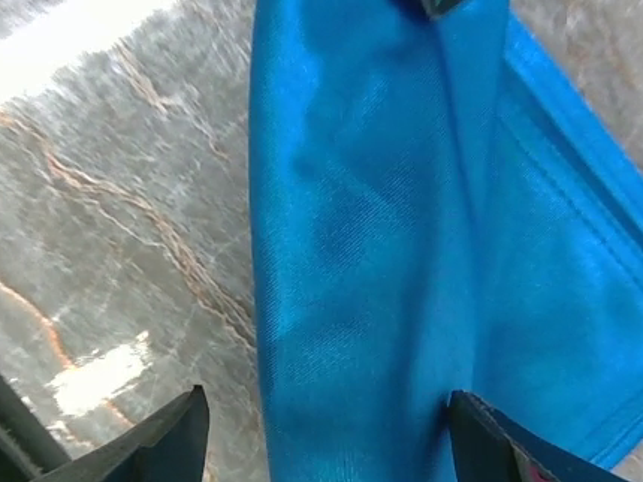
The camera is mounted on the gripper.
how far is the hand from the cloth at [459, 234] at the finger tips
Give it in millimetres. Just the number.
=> 55
